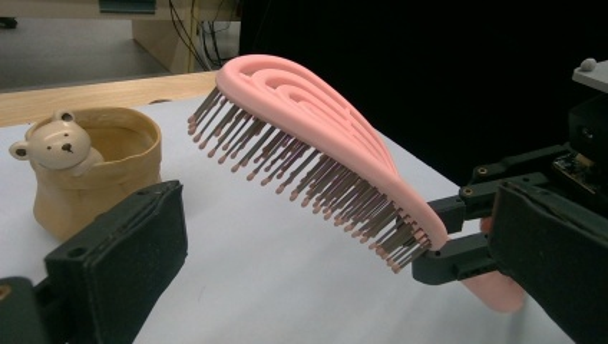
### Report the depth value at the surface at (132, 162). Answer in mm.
about 204 millimetres

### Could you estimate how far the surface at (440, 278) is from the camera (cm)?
about 15.8 centimetres

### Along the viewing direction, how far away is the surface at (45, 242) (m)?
about 0.222 metres

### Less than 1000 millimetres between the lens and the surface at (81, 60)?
no

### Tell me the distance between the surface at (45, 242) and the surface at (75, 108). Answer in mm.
about 209 millimetres

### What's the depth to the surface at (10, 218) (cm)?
about 22.9 centimetres

